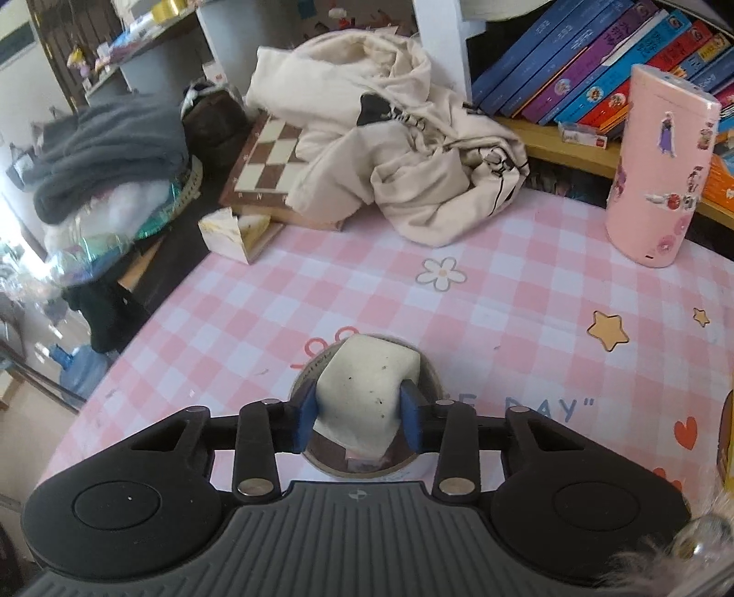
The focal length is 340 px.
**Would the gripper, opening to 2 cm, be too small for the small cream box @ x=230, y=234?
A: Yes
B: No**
A

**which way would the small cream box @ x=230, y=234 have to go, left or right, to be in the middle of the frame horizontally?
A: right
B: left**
A

